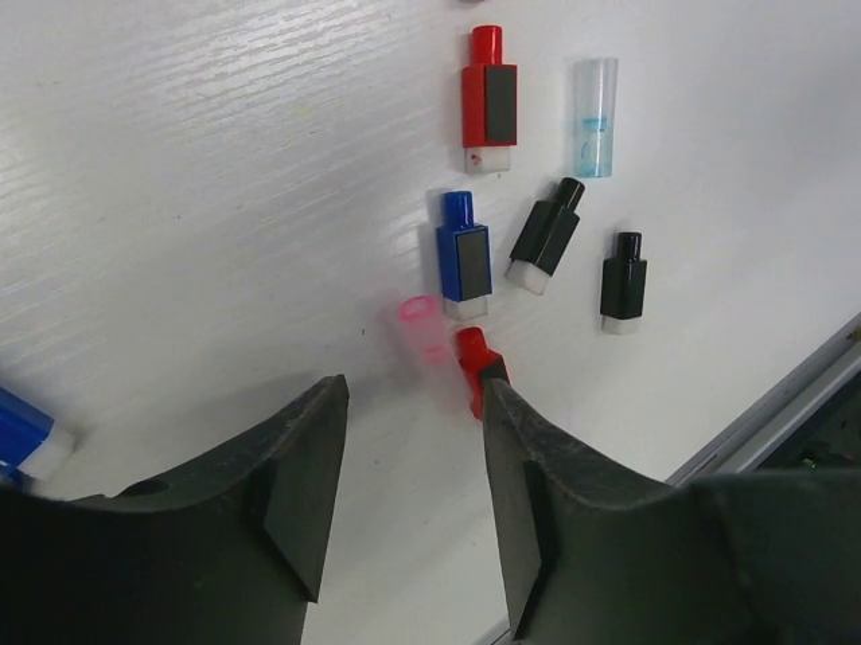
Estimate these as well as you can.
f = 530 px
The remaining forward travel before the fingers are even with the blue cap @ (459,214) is 4.7cm.
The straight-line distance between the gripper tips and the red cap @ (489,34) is 10.3cm.
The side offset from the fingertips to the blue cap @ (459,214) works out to 1.4cm to the right.
